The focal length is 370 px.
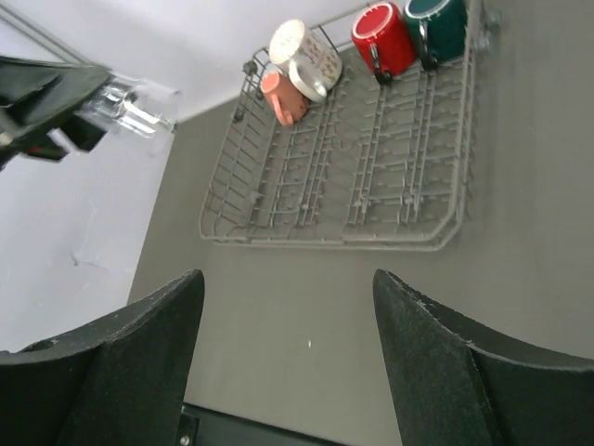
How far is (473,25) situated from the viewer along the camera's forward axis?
0.486 metres

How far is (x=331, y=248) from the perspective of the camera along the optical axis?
58.2 cm

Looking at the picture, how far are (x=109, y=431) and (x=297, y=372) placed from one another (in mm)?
500

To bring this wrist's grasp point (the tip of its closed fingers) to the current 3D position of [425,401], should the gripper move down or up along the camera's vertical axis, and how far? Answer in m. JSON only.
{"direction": "down", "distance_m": 0.024}

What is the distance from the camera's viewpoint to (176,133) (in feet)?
3.489

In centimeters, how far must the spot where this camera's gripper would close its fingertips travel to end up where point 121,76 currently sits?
24.5

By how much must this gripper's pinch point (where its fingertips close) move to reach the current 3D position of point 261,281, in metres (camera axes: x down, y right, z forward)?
(0.078, -0.059, 0.499)

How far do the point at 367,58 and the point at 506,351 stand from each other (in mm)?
634

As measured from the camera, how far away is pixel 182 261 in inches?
31.72

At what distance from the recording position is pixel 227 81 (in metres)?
0.915

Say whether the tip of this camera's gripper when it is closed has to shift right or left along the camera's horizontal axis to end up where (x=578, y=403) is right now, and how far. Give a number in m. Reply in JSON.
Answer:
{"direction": "right", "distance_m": 0.040}

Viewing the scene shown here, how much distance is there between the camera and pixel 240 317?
25.37 inches

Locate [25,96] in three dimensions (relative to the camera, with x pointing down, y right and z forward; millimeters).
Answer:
(-97, -203, 269)

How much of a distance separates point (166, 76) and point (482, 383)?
1.024 m

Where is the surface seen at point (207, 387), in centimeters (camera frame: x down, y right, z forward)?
(28.2, -15.6, 63.0)

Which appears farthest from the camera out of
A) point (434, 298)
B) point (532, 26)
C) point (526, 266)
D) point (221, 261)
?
point (221, 261)

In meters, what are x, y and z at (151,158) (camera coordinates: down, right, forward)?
(-0.196, -0.422, 1.054)

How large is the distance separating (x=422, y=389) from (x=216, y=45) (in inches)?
34.54

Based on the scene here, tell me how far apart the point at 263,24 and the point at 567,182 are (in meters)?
0.625

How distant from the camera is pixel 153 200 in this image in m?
1.046

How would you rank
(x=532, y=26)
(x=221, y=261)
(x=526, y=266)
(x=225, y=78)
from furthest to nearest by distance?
(x=225, y=78) → (x=221, y=261) → (x=532, y=26) → (x=526, y=266)

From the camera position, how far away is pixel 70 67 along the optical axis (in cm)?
28.2

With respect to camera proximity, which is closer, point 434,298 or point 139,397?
point 139,397

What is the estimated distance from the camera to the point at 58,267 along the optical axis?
2.733 ft

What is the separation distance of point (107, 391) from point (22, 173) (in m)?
0.934

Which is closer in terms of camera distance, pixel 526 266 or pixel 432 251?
pixel 526 266

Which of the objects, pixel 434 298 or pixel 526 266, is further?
pixel 434 298
